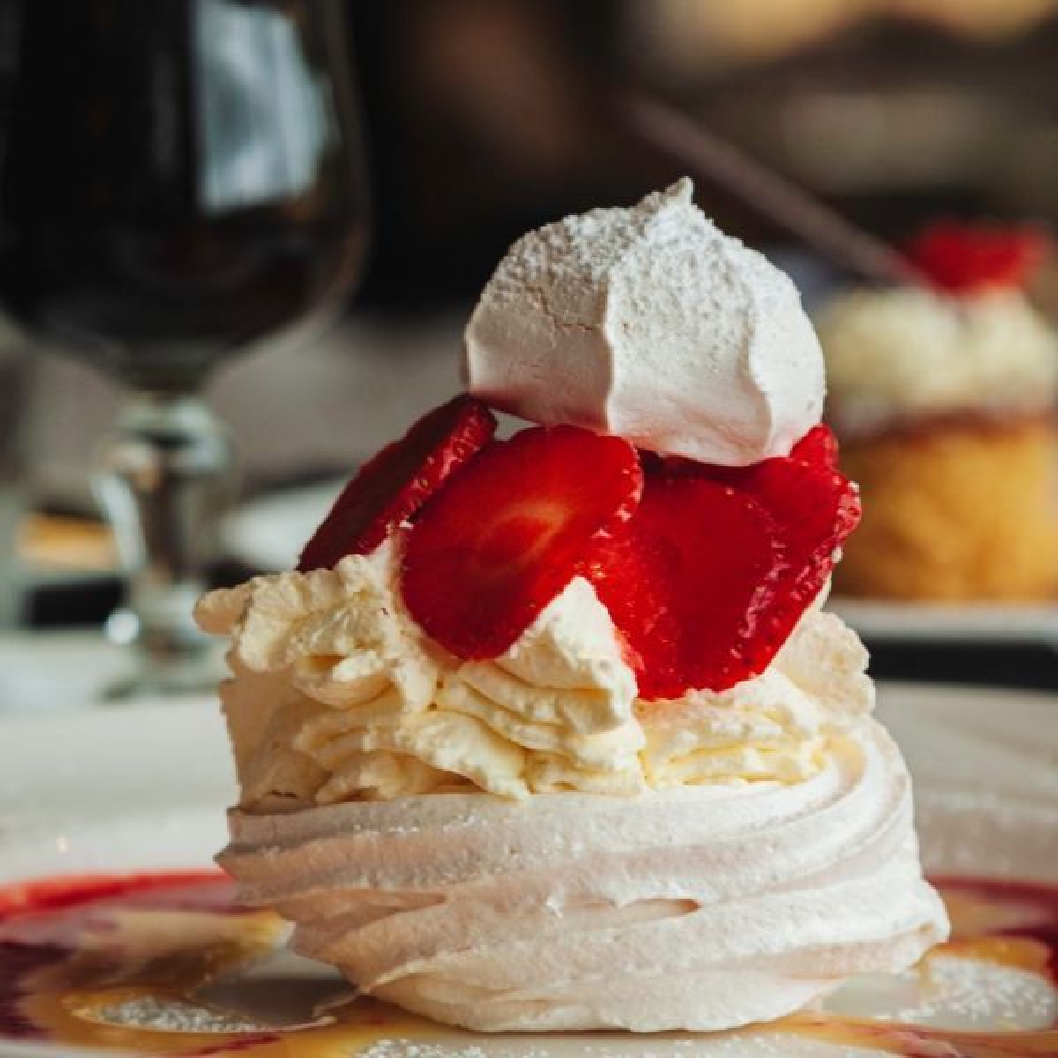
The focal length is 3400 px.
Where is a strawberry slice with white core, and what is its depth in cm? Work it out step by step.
Position in the image: (722, 568)
Opposite edges: (630, 649), (831, 469)
Span in pixels = sqrt((831 - 630)^2 + (649 - 469)^2) = 270 px
True span ≈ 3.3 cm
Distance from the camera = focal length * true span / span in pixels = 3400 * 3.3 / 270 = 41.6 cm
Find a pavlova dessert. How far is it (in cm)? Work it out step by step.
Position in the image: (586, 667)
Opposite edges: (536, 1027), (656, 194)
Span in pixels = sqrt((656 - 536)^2 + (1027 - 194)^2) = 842 px
True span ≈ 10.3 cm
Distance from the camera = focal length * true span / span in pixels = 3400 * 10.3 / 842 = 41.6 cm
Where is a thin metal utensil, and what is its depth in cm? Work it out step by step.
Position in the image: (762, 191)
Opposite edges: (618, 99), (917, 283)
Span in pixels = sqrt((917 - 618)^2 + (283 - 99)^2) = 351 px
True span ≈ 8.2 cm
Distance from the camera = focal length * true span / span in pixels = 3400 * 8.2 / 351 = 79.4 cm
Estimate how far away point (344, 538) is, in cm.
42.3
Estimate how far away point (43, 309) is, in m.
0.631
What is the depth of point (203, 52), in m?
0.620
